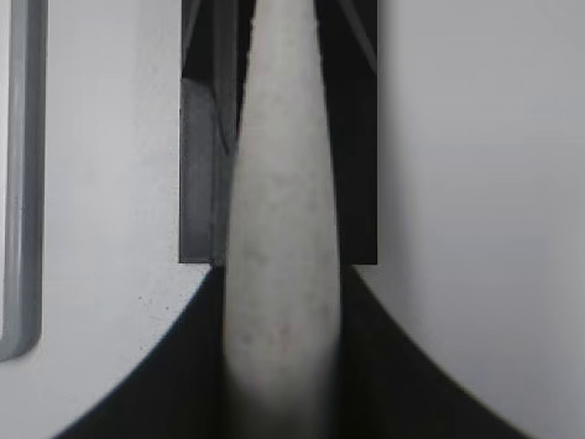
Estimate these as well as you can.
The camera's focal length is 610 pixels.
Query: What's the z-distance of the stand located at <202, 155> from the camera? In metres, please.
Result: About 0.235 metres.
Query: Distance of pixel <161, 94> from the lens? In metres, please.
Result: About 0.238 metres.
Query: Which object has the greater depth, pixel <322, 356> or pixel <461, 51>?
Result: Pixel <461, 51>.
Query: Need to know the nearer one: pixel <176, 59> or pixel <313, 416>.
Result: Pixel <313, 416>.
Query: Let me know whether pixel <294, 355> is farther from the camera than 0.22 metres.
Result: No.
